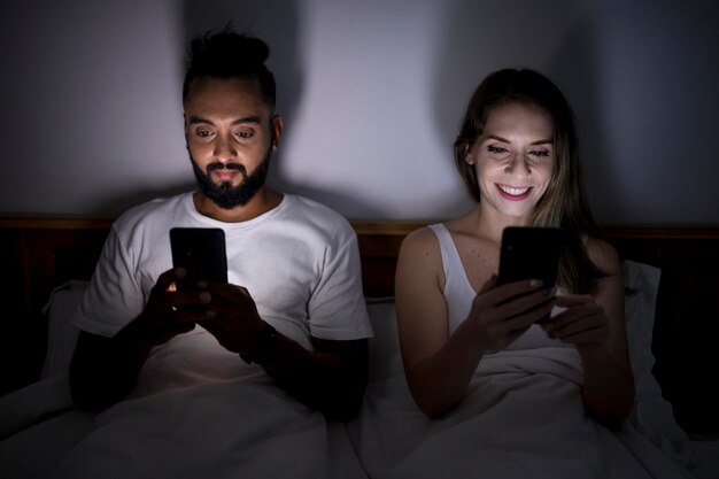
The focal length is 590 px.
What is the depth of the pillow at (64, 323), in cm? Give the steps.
Endpoints: (68, 281), (50, 377)
Actual size ≈ 26.1 cm
Size in pixels = √((68 - 50)² + (377 - 281)²) = 98 px
Distance = focal length × actual size / size in pixels = 590 × 26.1 / 98 = 157.1 cm
